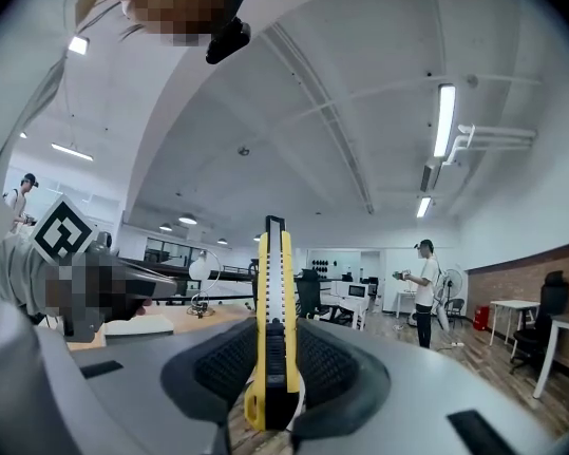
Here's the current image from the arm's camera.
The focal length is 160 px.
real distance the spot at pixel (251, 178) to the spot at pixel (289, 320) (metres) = 4.39
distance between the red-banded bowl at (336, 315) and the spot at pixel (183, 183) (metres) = no red-banded bowl in this image
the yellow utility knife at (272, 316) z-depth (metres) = 0.10
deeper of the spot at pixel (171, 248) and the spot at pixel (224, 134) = spot at pixel (171, 248)
